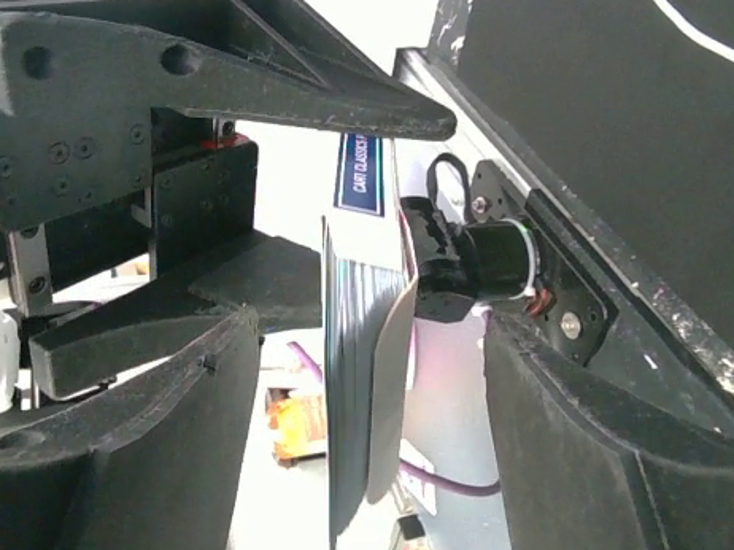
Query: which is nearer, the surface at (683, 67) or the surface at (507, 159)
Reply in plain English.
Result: Looks like the surface at (683, 67).
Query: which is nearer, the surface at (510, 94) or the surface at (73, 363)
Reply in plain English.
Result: Looks like the surface at (73, 363).
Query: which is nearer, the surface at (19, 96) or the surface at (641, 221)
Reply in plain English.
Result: Looks like the surface at (19, 96).
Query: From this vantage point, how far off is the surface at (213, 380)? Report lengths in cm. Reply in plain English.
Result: Maybe 11.0 centimetres.
